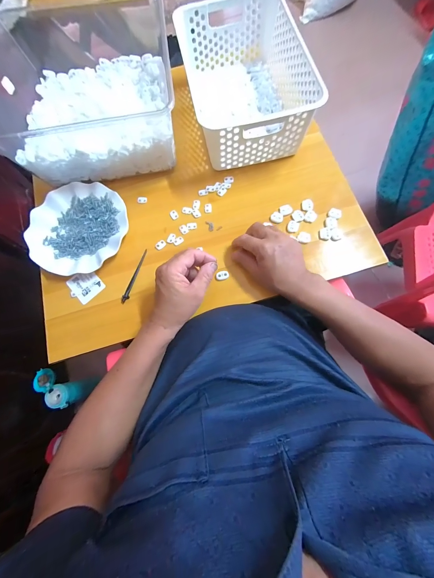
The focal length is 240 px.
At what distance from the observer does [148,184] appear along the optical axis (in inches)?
19.36

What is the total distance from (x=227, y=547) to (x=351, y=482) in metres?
0.094

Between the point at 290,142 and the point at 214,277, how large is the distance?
28.8 centimetres

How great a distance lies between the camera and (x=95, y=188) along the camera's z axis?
0.469 m

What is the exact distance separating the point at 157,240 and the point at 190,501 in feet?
1.255

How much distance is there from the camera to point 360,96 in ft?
5.490

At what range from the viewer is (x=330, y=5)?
4.174 ft

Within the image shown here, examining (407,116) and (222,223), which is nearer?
(222,223)

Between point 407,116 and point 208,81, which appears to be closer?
point 208,81

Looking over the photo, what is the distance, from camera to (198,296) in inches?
13.58

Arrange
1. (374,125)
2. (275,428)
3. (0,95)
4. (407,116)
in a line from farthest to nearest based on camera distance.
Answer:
(374,125), (407,116), (0,95), (275,428)

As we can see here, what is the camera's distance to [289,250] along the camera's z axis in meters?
0.370

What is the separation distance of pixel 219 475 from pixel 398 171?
88.2 cm

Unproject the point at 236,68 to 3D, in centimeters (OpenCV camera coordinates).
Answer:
(4.3, -49.7, 55.1)

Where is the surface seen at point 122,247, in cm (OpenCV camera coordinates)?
(-17.4, -7.7, 45.0)

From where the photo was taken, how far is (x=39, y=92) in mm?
498

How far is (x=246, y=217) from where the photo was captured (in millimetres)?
453

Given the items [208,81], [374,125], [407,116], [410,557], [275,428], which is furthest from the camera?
[374,125]

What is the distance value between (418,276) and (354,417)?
0.546 metres

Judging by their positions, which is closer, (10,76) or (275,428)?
(275,428)

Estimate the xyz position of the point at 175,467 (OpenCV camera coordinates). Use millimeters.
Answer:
(-34, 146, 200)

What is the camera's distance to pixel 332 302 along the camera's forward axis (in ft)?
1.177

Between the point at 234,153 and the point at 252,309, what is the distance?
28.2 cm
